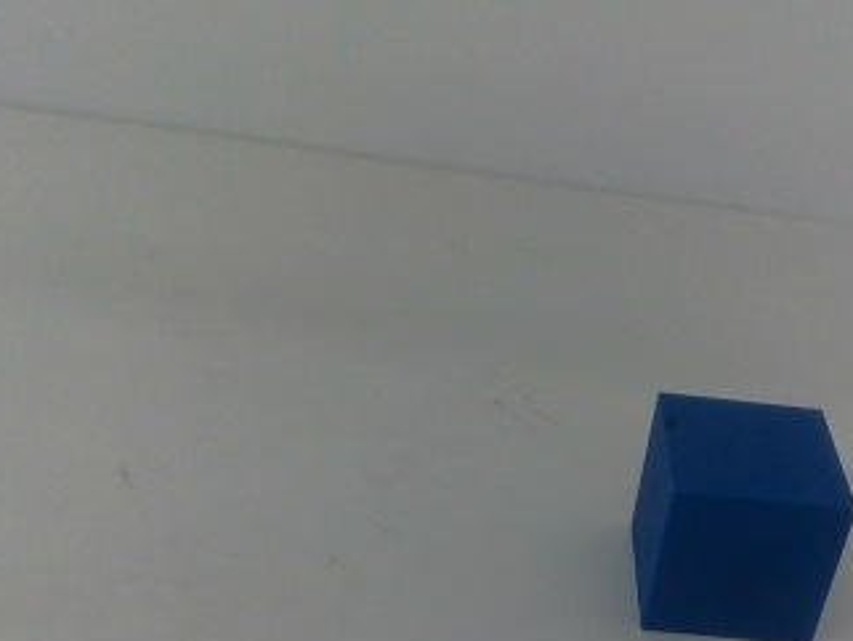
How far into the scene is the blue cube, counting from the camera (cm)? ~33.0 centimeters
Set the gripper width for the blue cube: how wide is it (cm)? ~6.2 centimeters
